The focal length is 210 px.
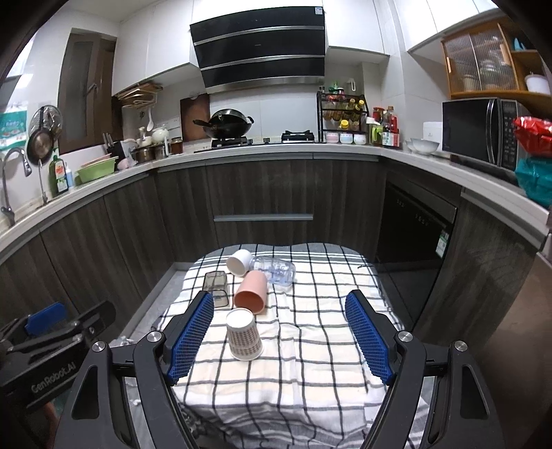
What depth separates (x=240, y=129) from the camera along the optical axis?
125.3 centimetres

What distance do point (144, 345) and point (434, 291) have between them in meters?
0.801

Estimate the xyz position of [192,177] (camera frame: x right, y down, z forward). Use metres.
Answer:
(-0.513, -0.358, 1.147)

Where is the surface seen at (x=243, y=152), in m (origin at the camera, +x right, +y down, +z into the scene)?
(-0.189, -0.446, 1.047)

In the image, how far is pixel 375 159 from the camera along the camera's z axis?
1015 millimetres

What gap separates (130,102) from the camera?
44.23 inches

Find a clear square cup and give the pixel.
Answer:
(216, 283)

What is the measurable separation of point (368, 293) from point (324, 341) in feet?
0.668

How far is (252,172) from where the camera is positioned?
1.116m

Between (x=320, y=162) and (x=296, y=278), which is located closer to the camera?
(x=296, y=278)

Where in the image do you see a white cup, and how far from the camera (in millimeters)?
(239, 261), 610 millimeters

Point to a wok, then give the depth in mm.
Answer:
(226, 126), 1171 mm

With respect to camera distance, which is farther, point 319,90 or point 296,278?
point 319,90

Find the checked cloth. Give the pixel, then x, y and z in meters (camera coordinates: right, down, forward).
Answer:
(311, 345), at (0.066, 0.225, 0.399)

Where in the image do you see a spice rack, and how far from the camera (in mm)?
(343,117), 1293 mm

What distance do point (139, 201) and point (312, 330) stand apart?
1152 mm

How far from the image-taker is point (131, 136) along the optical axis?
1.435 m

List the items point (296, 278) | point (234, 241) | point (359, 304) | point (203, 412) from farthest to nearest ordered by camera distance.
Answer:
point (234, 241)
point (296, 278)
point (203, 412)
point (359, 304)

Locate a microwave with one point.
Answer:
[481,131]

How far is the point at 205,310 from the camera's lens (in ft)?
0.335

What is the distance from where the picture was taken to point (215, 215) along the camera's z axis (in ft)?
4.103

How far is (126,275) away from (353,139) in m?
1.604

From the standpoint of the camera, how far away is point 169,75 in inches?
42.89
